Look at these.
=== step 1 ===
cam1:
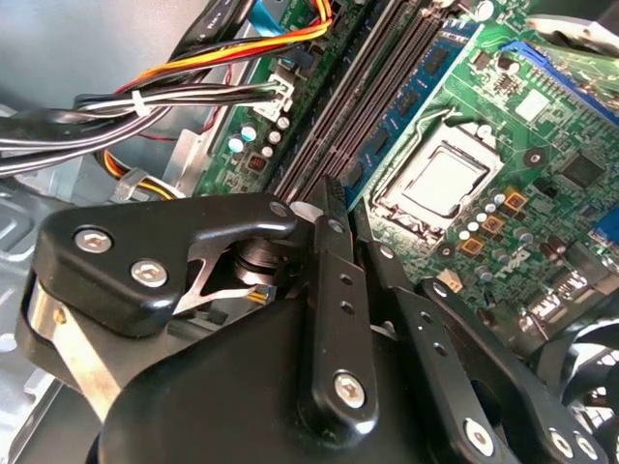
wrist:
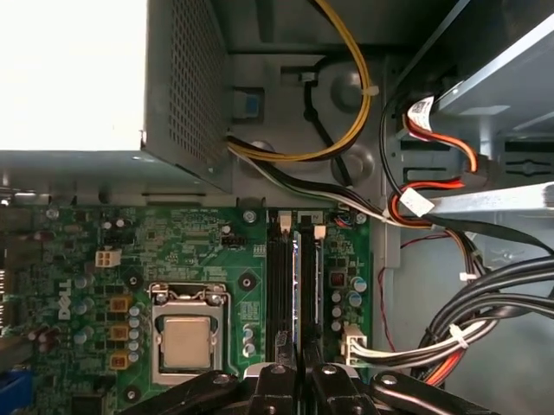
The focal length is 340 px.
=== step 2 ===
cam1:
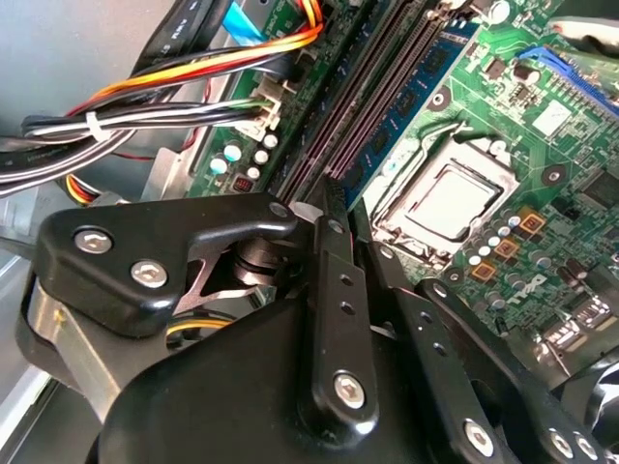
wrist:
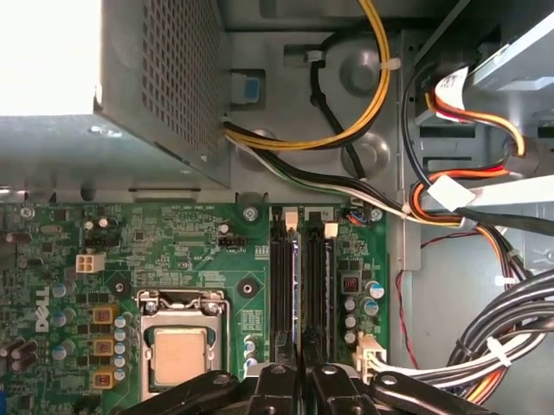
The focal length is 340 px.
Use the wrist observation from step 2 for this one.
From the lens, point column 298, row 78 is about 21.2 cm away.
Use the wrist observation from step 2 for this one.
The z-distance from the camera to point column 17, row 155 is 9.9 cm.
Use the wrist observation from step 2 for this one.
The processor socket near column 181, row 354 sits 19.2 cm from the camera.
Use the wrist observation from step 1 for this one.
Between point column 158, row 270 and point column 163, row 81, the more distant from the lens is point column 158, row 270.
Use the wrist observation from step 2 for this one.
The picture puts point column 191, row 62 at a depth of 12.1 cm.
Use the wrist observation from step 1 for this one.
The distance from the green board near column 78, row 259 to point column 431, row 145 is 24.8 cm.
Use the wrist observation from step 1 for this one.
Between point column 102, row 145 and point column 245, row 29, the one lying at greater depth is point column 245, row 29.
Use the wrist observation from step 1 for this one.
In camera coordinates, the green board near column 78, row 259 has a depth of 22.6 cm.
